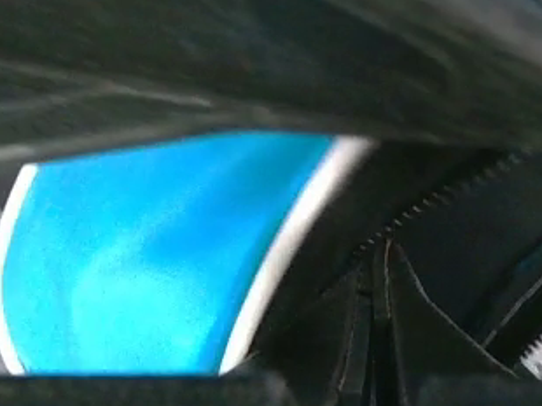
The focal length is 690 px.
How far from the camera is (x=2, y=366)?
1.069 feet

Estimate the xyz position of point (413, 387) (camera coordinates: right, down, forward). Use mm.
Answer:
(15, 20, 73)

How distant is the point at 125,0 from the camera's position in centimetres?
4.2

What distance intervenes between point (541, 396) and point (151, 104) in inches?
1.46

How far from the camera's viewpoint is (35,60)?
5.4 cm

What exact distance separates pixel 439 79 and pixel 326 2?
10 millimetres

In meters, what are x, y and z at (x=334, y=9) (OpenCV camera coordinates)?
(0.004, -0.011, 0.038)

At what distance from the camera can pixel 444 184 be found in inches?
2.64

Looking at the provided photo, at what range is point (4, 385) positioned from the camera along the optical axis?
0.037 m

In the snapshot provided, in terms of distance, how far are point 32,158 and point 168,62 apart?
18mm

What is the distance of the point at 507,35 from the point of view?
0.127 feet

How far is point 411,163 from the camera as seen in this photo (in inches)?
2.57

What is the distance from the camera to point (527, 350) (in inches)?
6.45

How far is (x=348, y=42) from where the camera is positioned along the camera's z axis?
0.041 meters

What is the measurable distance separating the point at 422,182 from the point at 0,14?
40 mm

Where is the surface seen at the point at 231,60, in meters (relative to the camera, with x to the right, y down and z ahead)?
(-0.003, -0.010, 0.047)
